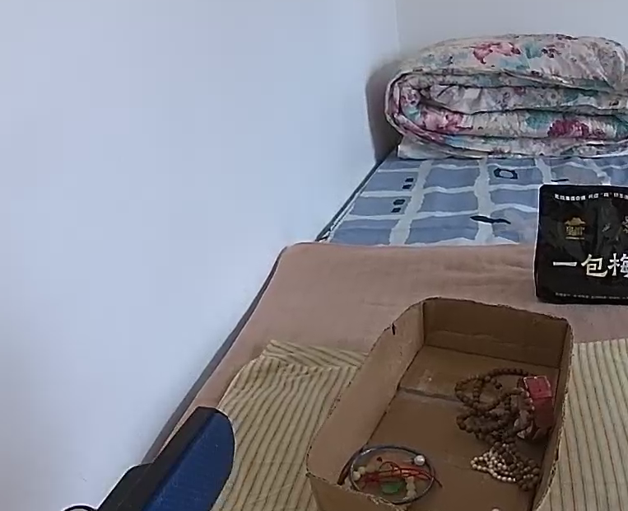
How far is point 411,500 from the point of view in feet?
1.16

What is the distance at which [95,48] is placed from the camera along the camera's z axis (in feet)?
1.35

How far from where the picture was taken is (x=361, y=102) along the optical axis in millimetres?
1243

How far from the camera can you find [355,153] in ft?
3.97

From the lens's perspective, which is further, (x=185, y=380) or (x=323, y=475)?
(x=185, y=380)

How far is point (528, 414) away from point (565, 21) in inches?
62.09

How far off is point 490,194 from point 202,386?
2.334 ft

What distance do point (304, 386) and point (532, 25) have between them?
1.53 metres

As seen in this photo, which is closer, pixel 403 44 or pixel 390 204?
pixel 390 204

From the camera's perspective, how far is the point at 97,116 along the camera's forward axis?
1.397 feet

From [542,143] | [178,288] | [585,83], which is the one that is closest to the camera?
[178,288]

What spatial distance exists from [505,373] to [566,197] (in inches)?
9.43

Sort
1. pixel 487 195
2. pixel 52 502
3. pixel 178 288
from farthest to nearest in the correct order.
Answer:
1. pixel 487 195
2. pixel 178 288
3. pixel 52 502

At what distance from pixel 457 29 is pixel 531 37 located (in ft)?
1.44

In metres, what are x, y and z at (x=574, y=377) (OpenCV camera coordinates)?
(0.260, 0.125, 0.456)

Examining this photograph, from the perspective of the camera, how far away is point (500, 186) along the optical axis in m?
1.05

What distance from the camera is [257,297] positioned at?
73.4 cm

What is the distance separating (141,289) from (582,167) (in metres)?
1.07

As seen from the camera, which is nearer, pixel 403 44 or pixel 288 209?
pixel 288 209

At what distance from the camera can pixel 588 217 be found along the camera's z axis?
0.55m

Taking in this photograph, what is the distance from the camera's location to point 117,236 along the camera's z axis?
1.522ft

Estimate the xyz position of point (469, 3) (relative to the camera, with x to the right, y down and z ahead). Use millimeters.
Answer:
(491, -874, 1536)

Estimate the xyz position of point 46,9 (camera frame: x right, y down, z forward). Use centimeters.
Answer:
(-23.4, -19.7, 34.3)
